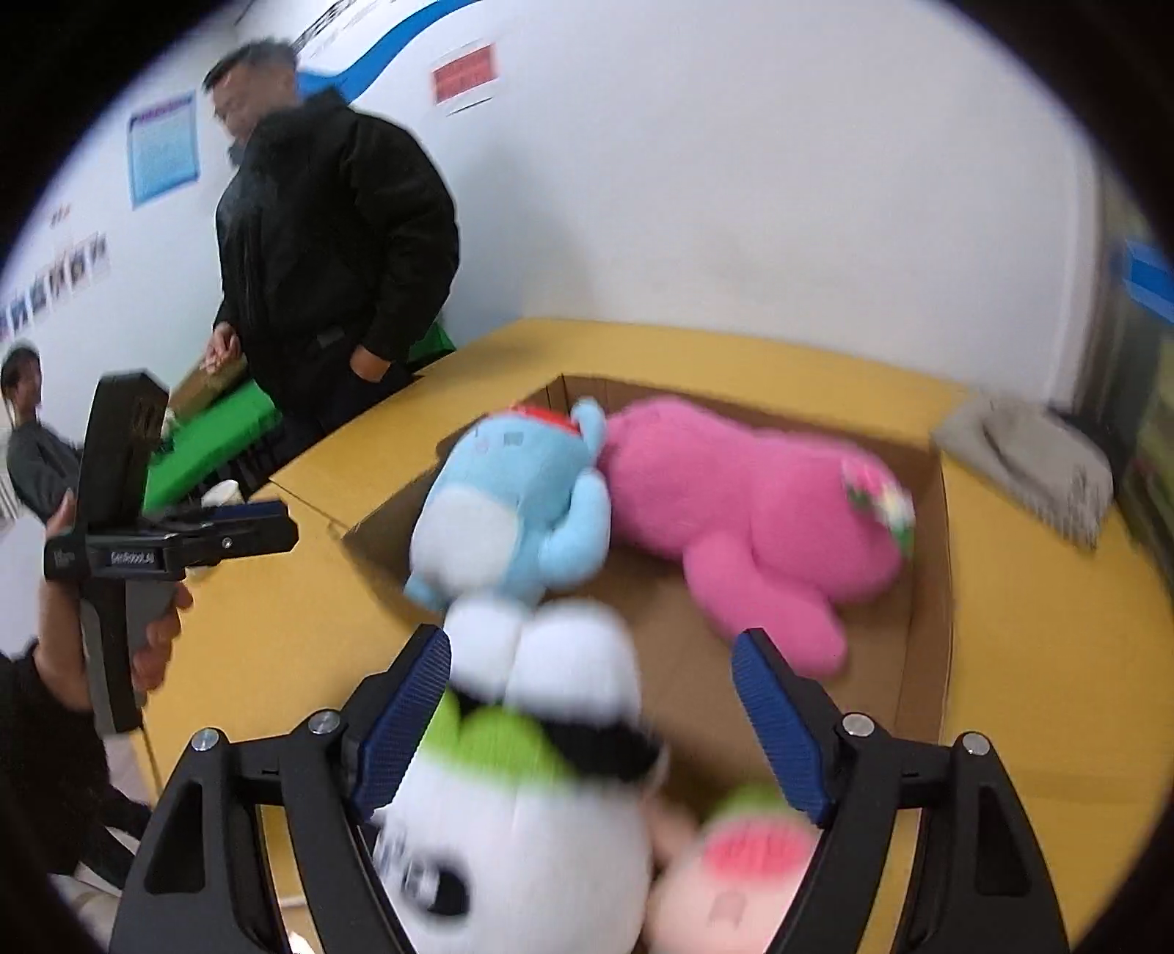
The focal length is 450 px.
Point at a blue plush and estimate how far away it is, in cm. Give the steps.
Position in the image: (515, 518)
Endpoints: (422, 509), (609, 499)
Span in the image = sqrt((609 - 422)^2 + (509 - 499)^2) = 187 px
Physical span ≈ 15.1 cm
Distance from the camera = focal length * physical span / span in the image = 450 * 15.1 / 187 = 36.3 cm
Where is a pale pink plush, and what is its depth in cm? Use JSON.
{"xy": [760, 521], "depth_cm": 32.5}
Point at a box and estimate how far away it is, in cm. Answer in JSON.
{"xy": [894, 677], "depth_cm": 28.0}
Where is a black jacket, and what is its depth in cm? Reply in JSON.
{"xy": [336, 216], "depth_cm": 61.6}
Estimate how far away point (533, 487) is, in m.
0.338
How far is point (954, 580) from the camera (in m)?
0.346
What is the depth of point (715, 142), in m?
0.678
